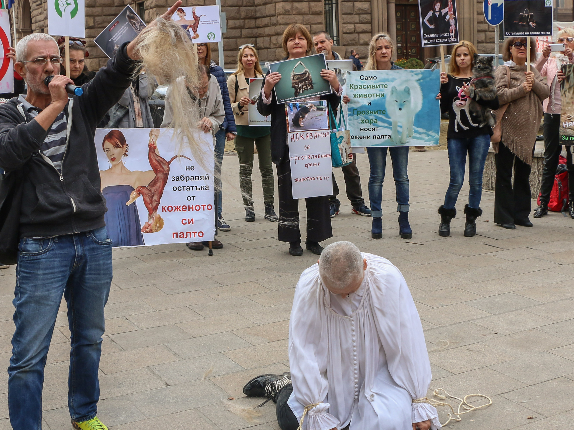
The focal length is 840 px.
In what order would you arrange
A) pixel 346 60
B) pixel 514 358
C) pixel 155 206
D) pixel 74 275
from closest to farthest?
1. pixel 74 275
2. pixel 514 358
3. pixel 155 206
4. pixel 346 60

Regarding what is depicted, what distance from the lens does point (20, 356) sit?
12.2ft

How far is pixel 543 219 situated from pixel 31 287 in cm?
735

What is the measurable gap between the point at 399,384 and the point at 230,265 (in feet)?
13.4

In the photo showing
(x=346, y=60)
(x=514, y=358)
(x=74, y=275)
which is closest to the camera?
(x=74, y=275)

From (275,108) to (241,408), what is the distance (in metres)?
4.13

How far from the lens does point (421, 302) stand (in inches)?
259

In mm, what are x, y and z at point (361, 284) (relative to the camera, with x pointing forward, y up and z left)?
(3830, -317, -335)

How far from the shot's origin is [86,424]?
4.23 m

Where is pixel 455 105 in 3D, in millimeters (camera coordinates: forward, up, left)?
(8808, 1122, -1725)

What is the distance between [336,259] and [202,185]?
4.44 m

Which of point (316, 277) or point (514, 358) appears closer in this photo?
point (316, 277)

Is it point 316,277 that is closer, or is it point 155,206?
point 316,277

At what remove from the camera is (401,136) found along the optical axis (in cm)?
880

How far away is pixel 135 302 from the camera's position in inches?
268

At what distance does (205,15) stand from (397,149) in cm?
248

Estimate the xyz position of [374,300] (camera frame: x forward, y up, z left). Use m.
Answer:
(3.90, -0.40, -0.40)

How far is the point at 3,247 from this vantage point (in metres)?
3.71

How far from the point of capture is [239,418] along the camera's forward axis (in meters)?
4.50

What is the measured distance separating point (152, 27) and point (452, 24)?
5.92 m

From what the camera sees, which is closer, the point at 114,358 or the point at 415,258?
the point at 114,358

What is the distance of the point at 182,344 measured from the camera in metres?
5.72

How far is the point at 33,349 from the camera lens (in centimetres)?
372
